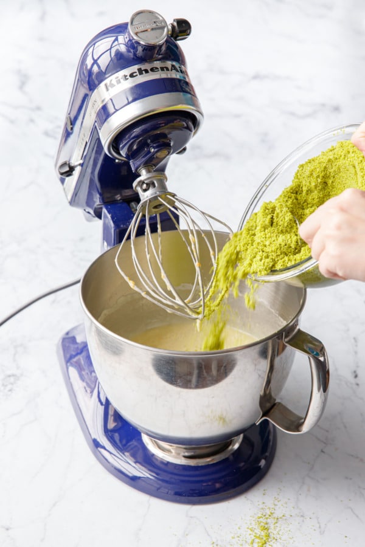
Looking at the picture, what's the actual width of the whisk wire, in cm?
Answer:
10.6
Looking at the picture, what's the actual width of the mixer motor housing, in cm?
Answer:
12.0
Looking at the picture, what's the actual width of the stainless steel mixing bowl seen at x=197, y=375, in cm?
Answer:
23.4
